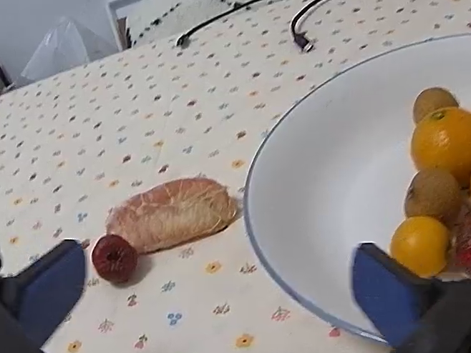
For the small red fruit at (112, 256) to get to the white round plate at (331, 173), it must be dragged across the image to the right.
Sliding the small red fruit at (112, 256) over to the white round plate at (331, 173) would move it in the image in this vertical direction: up.
